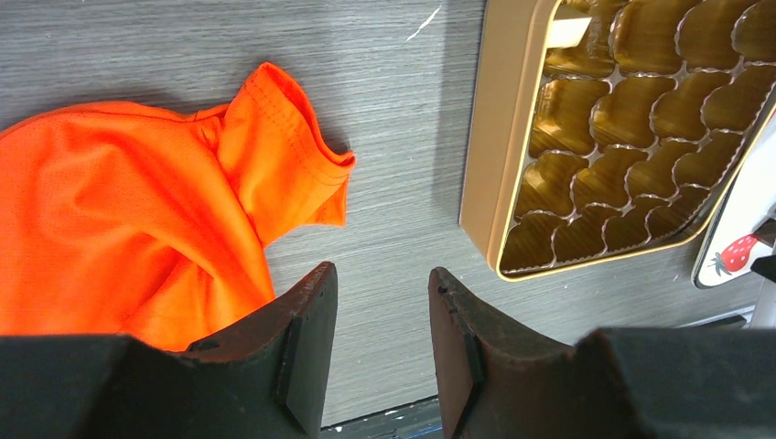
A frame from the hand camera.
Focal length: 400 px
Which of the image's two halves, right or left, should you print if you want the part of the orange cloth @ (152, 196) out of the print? Right.
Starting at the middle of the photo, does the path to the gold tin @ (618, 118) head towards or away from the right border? Towards.
